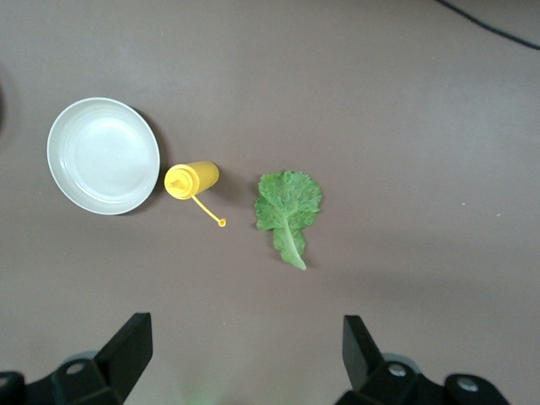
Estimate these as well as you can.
If the yellow squeeze bottle at 188,179 slid into the lettuce leaf at 289,198, which way would the lettuce leaf at 289,198 get knocked from the camera's view, right or left?

right

Where would you grab the yellow squeeze bottle at 188,179, its right or left side, to pull it out toward the nearest side edge of the image?

left

